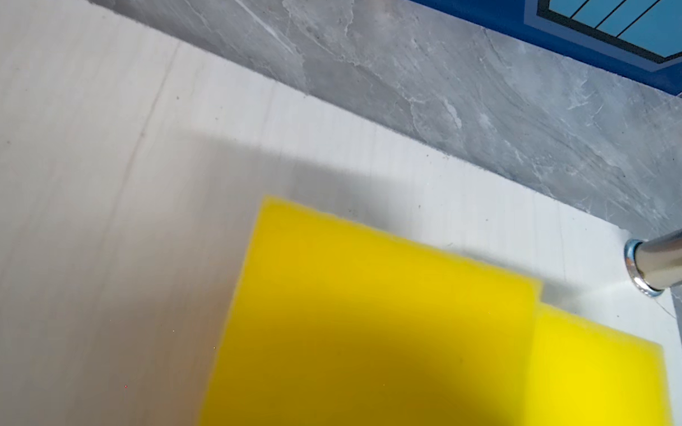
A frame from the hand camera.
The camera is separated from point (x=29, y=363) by 92 millimeters.
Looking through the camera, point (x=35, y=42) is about 127 millimeters away.
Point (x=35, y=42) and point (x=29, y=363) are 92 millimeters apart.
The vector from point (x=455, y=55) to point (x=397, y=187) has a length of 208 millimeters.
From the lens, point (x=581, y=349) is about 121 millimeters away.
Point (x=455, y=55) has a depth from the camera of 319 millimeters.
